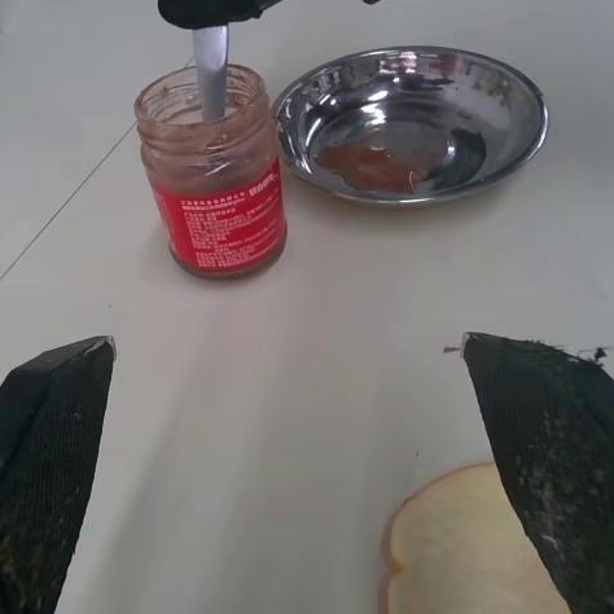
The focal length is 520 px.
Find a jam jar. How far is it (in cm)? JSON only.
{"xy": [211, 170], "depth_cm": 19.4}
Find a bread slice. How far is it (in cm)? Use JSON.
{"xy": [461, 555], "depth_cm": 14.5}
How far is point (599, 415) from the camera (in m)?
0.065
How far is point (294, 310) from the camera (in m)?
0.228
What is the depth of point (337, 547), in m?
0.163
